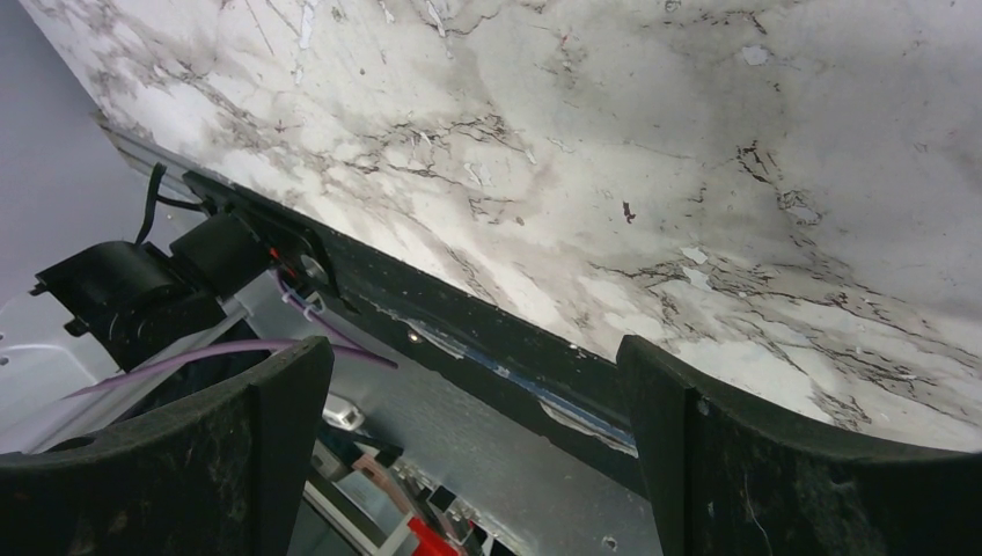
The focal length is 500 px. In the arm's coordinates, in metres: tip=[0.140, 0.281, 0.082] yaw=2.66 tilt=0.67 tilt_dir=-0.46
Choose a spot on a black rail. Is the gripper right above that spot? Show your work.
Black rail: pixel (463, 313)
Spot straight below the gripper: (594, 214)
Gap right in the picture ≈ -0.071 m
Gap up in the picture ≈ -0.126 m
Picture right, in the arm's axes = (cos(yaw), sin(yaw)) = (cos(2.66), sin(2.66)) = (-0.886, 0.463)
Picture up, in the arm's axes = (-sin(yaw), cos(yaw)) = (-0.463, -0.886)
Move = gap right × picture right + gap up × picture up = -0.071 × (-0.886, 0.463) + (-0.126) × (-0.463, -0.886) = (0.121, 0.079) m
New position = tip + move = (0.140, 0.281) + (0.121, 0.079) = (0.261, 0.360) m
Length of the move = √(0.121² + 0.079²) = 0.145 m
Lined up (within 0.02 m)? 0.145 ≥ 0.02, so no
